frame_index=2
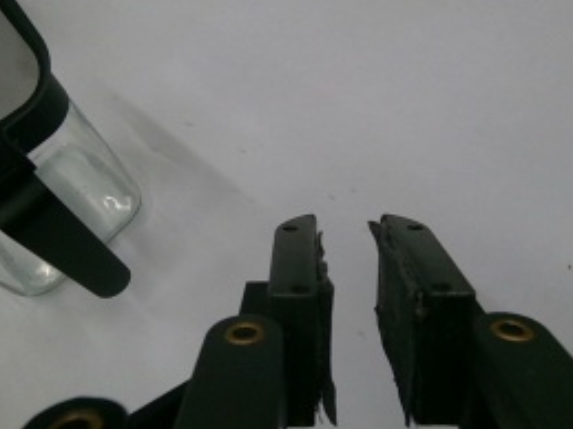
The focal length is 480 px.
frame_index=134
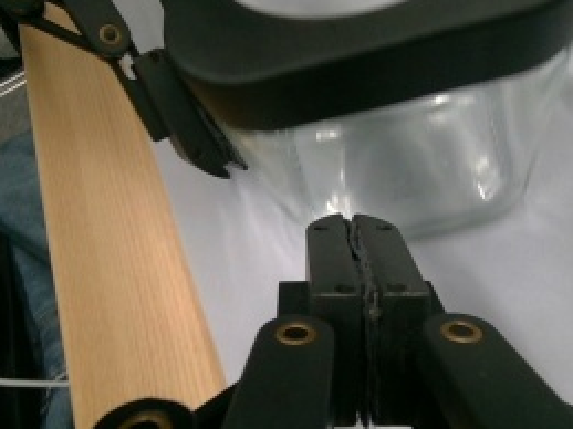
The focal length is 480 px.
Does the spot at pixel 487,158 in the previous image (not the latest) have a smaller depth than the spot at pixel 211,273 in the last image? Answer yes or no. No.
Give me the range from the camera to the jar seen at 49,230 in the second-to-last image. 15.8 centimetres.
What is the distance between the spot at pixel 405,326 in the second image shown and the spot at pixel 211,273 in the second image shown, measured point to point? 9.6 centimetres.
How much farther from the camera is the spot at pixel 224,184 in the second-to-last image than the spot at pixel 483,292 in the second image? 9.8 centimetres.
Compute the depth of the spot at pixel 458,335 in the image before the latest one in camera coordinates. 7.3 centimetres.
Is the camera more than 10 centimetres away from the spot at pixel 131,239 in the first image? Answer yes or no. Yes.
